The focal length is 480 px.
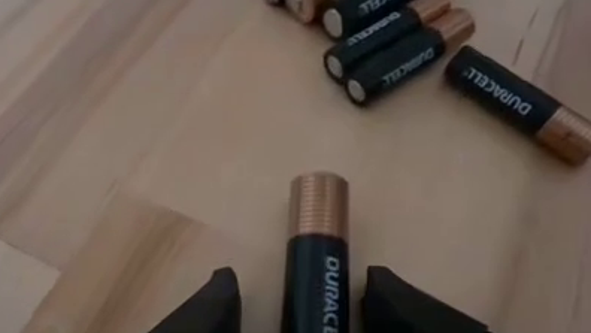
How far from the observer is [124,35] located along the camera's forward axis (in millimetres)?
152

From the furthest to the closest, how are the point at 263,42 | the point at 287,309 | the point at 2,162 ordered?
the point at 263,42
the point at 2,162
the point at 287,309

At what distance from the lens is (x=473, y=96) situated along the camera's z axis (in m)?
0.14

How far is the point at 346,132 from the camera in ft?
0.45

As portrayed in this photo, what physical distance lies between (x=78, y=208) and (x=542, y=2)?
0.510ft

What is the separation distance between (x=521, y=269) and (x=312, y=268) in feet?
0.17

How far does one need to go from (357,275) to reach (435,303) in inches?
1.19

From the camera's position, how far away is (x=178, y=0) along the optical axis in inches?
6.35

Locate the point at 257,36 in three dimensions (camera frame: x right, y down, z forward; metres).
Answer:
(-0.012, -0.040, 0.154)

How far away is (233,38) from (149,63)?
2.7cm

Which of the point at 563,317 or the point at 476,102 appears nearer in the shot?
the point at 563,317

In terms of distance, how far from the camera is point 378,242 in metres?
0.12

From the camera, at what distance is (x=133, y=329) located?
0.340 feet

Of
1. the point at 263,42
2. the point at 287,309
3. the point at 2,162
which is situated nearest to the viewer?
the point at 287,309

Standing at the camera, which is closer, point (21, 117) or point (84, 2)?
point (21, 117)

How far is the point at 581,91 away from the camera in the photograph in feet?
0.48

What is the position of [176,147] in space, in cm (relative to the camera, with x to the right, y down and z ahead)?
(-3.3, -0.5, 13.1)

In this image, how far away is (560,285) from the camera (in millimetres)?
115

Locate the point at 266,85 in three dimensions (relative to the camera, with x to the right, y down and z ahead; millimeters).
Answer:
(-9, -23, 143)

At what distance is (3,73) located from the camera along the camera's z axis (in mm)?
142

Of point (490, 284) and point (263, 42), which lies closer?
point (490, 284)

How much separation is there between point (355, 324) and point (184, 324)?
0.152 ft

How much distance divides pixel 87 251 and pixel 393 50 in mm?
98
